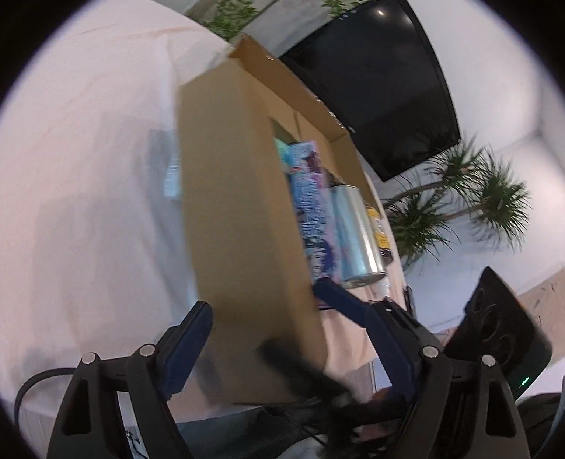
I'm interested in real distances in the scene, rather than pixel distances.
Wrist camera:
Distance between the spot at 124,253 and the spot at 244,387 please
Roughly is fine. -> 0.14 metres
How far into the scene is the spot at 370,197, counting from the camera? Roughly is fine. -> 0.56 metres
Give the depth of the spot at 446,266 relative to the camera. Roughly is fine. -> 1.52 metres
